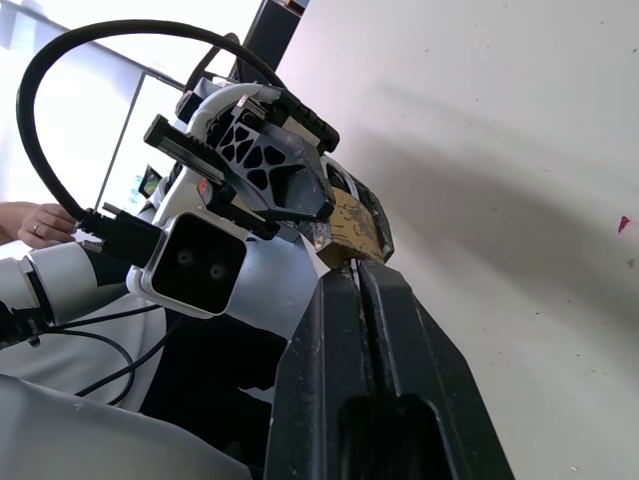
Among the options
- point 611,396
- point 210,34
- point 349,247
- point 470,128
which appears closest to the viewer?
point 349,247

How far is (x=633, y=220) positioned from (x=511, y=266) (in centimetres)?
5.3

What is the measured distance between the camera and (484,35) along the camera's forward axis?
0.828ft

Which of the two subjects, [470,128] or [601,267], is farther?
[470,128]

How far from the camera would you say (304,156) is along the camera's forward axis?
11.4cm

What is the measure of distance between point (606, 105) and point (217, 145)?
0.572ft

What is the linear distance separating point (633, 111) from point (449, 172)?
97 millimetres

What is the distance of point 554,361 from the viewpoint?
0.538 ft

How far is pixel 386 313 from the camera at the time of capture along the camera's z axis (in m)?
0.069

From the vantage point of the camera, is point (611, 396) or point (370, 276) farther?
point (611, 396)

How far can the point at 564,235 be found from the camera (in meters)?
0.175

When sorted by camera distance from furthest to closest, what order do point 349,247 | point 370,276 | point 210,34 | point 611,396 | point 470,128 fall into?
point 470,128 → point 210,34 → point 611,396 → point 349,247 → point 370,276

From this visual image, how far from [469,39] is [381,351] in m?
0.268

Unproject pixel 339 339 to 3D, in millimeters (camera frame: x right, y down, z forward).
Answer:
(4, 16, 65)

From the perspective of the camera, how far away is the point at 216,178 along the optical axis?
0.520ft

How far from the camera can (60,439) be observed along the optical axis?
291 millimetres

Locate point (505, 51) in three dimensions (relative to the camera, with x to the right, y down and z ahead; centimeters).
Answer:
(11.5, -11.3, 23.4)

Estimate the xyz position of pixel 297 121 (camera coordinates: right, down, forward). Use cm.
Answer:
(-0.8, -5.3, 17.6)

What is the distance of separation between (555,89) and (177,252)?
0.676 ft

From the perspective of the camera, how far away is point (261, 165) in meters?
0.126

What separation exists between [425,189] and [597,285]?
0.122m

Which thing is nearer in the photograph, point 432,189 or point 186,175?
point 186,175

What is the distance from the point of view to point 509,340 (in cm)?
18.3
